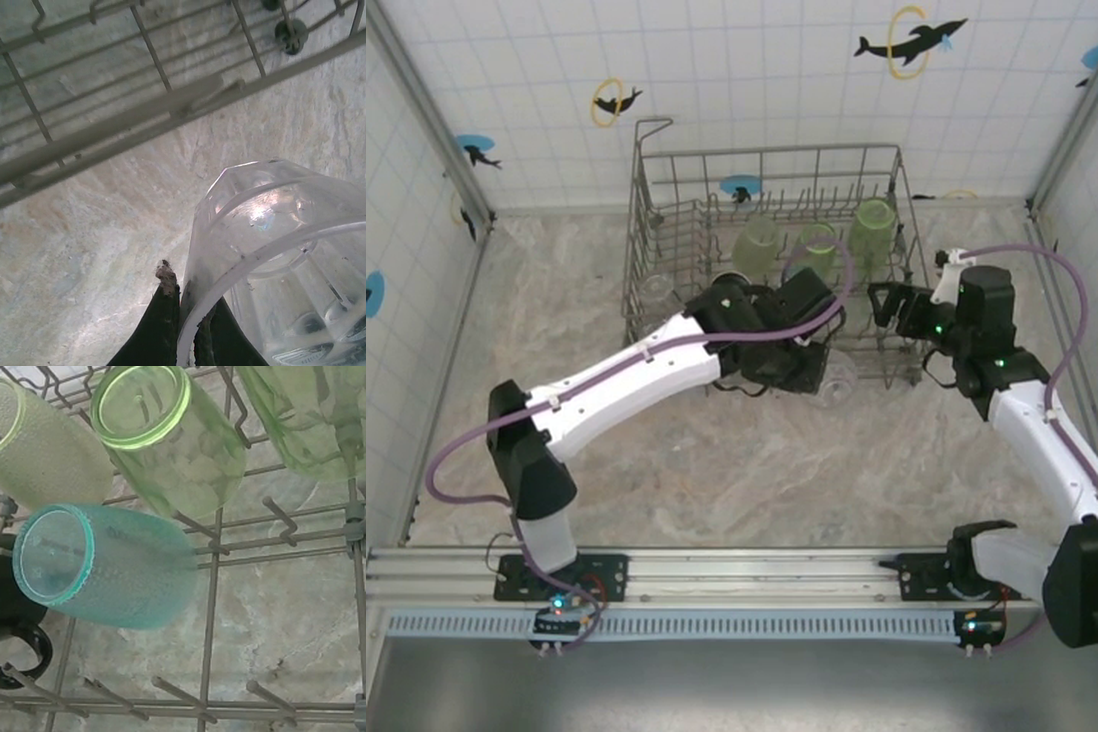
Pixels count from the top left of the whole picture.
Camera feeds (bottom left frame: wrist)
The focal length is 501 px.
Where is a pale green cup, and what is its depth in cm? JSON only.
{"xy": [27, 445], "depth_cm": 31.9}
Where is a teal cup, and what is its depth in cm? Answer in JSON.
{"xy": [104, 567], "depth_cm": 25.6}
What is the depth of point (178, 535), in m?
0.318
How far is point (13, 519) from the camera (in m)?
0.459
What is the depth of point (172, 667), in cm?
33.9
